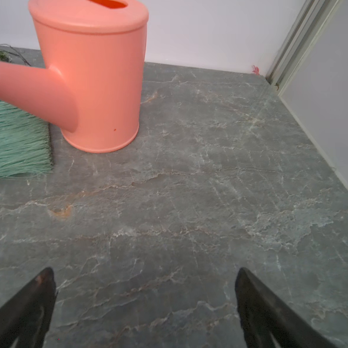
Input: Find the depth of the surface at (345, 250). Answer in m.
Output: 0.205 m
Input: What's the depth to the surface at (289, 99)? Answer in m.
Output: 0.419 m
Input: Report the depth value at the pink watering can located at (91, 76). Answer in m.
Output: 0.144 m
